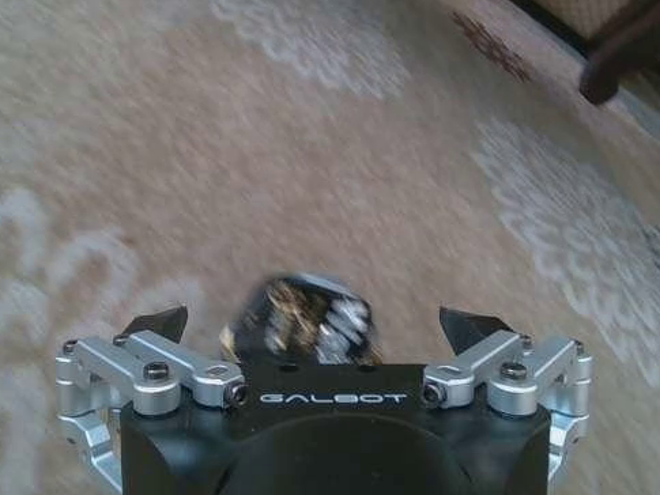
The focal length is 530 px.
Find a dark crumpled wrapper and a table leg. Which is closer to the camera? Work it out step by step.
Dark crumpled wrapper: at (298, 312), depth ≈ 26.0 cm
Table leg: at (629, 49), depth ≈ 114.3 cm
Comparison: 26.0 < 114.3
Closer to the camera: dark crumpled wrapper
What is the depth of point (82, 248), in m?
0.27
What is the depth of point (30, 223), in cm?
26.2
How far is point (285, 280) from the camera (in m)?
0.26
